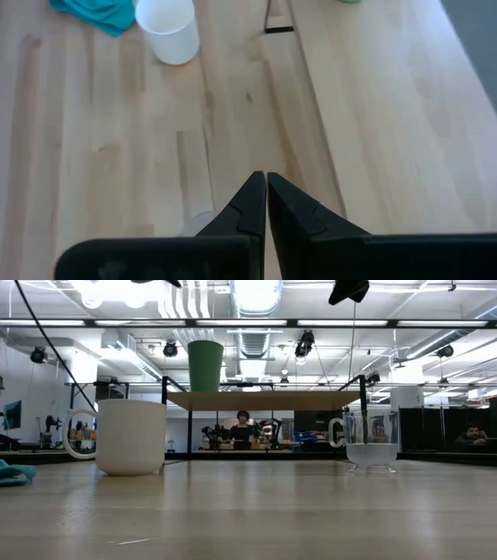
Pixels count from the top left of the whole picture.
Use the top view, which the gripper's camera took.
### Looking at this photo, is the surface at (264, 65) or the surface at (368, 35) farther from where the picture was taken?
surface at (264, 65)

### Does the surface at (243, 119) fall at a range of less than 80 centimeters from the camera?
Yes.

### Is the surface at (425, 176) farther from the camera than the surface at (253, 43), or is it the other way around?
surface at (253, 43)

